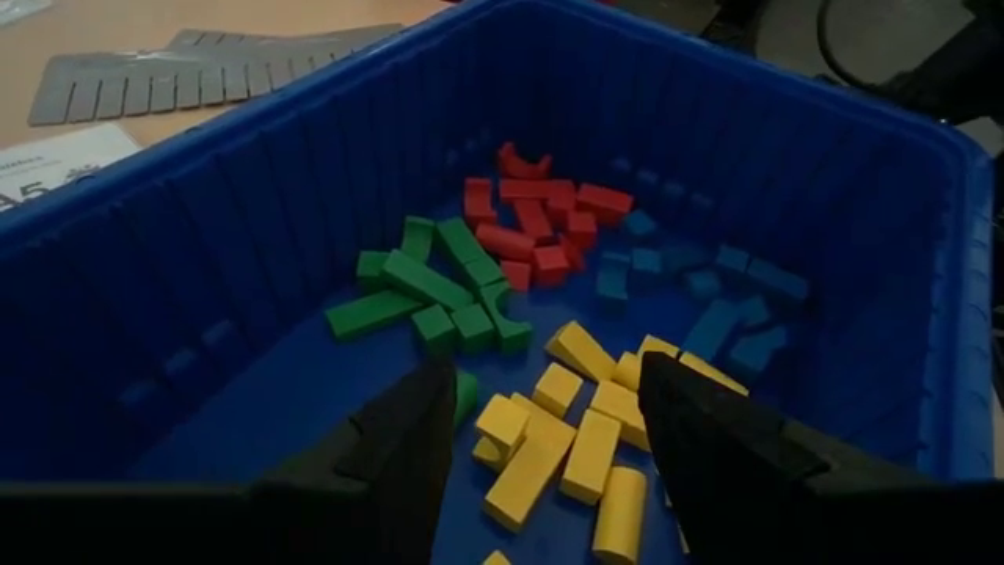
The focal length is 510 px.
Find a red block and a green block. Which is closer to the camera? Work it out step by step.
Red block: at (607, 203), depth ≈ 51.4 cm
Green block: at (371, 313), depth ≈ 45.0 cm
Compare the depths: 45.0 < 51.4
Answer: green block
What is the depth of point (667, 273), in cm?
50.4
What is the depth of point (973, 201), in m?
0.316
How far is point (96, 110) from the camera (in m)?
0.672
